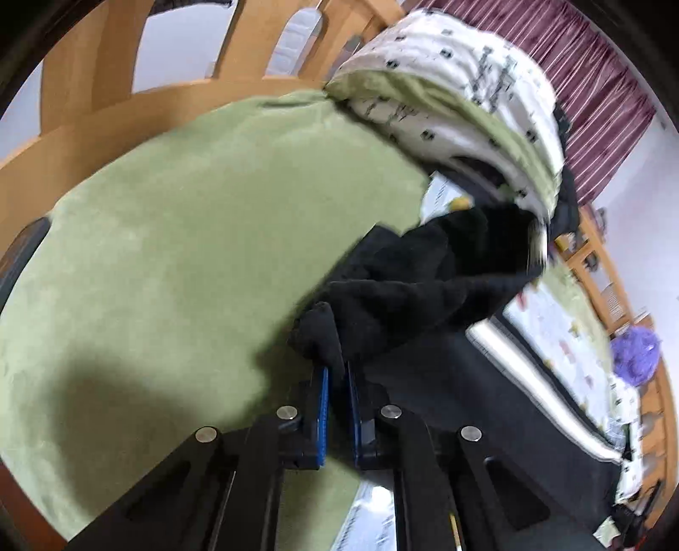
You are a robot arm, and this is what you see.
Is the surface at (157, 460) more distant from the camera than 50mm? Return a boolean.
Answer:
true
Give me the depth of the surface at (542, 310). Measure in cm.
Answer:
41.7cm
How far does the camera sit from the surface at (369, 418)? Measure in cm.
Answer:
7.6cm
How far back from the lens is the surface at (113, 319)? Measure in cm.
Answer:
10.6cm
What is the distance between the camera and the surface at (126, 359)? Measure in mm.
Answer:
101mm
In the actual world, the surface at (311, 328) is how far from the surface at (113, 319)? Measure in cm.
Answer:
11.3cm
